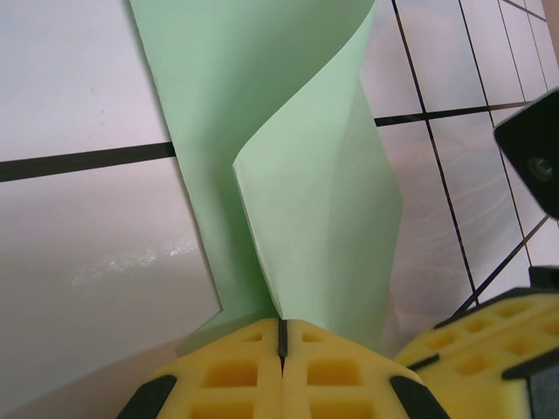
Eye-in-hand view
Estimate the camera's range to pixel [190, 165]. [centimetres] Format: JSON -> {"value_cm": 9.3}
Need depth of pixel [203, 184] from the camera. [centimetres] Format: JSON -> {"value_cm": 9.4}
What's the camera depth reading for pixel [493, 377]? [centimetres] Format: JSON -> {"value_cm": 7.9}
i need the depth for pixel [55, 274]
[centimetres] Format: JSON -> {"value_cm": 7.0}
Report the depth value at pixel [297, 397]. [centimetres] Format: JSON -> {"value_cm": 5.8}
